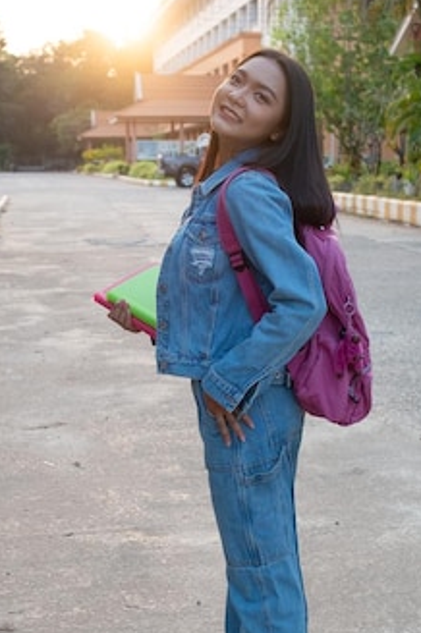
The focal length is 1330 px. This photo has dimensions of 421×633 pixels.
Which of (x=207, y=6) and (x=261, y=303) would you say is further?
(x=207, y=6)

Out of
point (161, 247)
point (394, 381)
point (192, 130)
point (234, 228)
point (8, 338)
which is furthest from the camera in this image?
point (192, 130)

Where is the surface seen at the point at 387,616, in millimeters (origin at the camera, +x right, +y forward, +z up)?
(554, 4085, -941)

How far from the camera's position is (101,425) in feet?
23.1

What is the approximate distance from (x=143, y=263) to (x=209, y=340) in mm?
13818

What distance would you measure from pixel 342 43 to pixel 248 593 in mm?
30161

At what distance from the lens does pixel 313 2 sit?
3265 centimetres

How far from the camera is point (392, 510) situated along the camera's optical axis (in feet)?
17.5

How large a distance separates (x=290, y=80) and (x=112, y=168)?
68.1m

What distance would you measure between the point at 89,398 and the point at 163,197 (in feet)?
98.0

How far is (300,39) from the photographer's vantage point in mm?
32682

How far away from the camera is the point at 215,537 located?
498 cm

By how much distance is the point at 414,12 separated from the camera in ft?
92.7

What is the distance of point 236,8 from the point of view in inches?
2565

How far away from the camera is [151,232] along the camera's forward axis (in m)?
22.6

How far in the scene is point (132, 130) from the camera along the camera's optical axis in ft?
245

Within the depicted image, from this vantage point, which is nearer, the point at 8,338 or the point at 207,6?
the point at 8,338

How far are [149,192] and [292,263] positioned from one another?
132 ft

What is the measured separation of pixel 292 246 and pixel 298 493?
2928 millimetres

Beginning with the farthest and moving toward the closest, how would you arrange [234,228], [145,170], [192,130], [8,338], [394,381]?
[192,130]
[145,170]
[8,338]
[394,381]
[234,228]

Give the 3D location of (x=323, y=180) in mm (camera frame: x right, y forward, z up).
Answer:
(255, 3021, 306)

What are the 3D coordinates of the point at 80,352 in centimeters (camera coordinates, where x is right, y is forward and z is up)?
(-94, 960, -26)

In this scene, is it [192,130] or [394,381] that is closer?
[394,381]
